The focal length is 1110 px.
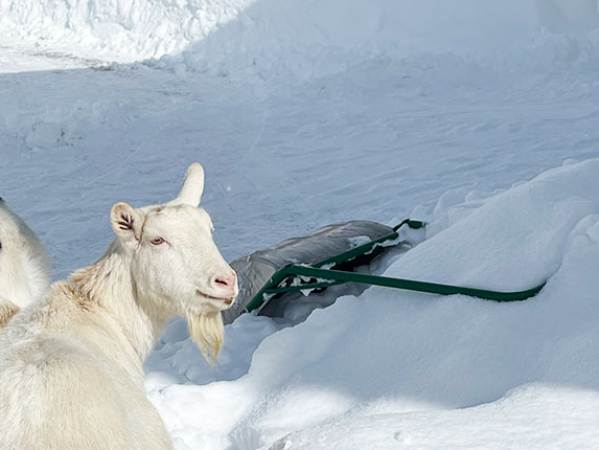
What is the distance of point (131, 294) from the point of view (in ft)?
12.4

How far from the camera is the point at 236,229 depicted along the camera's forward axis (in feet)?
23.7

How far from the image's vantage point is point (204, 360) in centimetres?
497

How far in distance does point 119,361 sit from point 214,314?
1.37 feet

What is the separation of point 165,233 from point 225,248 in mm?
3108

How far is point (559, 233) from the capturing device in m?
5.01

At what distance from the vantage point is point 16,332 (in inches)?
139

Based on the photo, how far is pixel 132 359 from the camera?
148 inches

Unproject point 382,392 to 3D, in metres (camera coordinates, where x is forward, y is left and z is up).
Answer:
(4.42, -0.33, -0.67)

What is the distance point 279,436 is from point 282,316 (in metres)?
1.38

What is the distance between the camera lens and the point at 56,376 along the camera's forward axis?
9.86 ft

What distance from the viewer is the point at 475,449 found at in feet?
11.9

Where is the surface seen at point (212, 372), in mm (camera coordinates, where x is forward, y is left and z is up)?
(4864, 380, -642)

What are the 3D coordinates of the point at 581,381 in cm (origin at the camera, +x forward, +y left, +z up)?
(405, -103, -57)

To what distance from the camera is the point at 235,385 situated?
4.59 m
